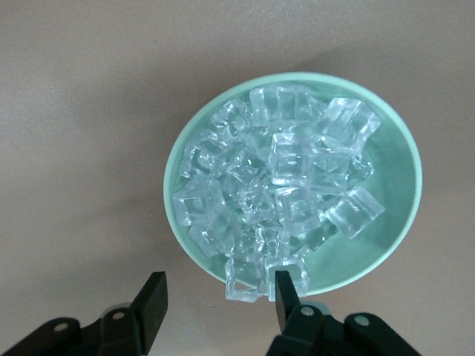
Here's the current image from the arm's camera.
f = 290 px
From the camera's view, which side of the gripper, right or left, is opposite the side the ice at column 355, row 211 is on?
=> left
With a left-right mirroring error, which side of the gripper would the ice show up on in the camera image, left or right?
=> left
